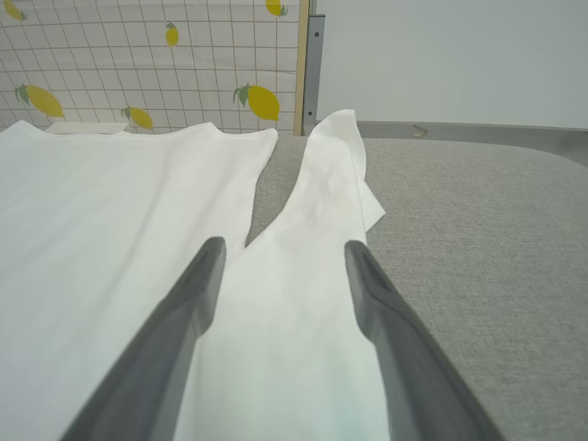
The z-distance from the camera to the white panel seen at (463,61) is 86.9 centimeters.
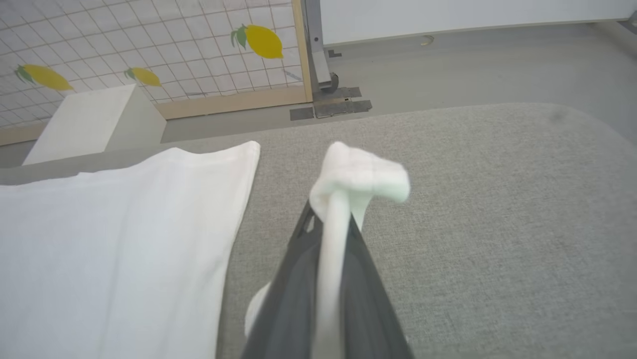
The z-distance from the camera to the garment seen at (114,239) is 17.3 centimeters.
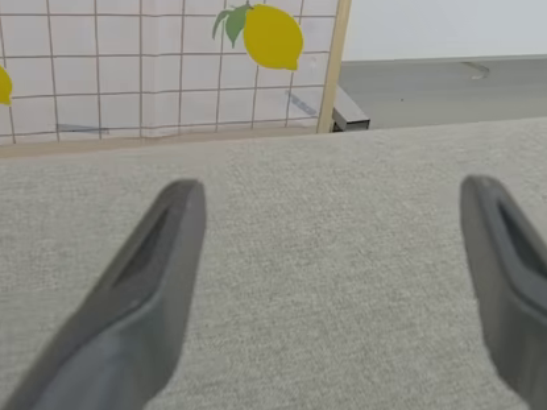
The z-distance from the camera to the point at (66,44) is 73.7 centimeters.
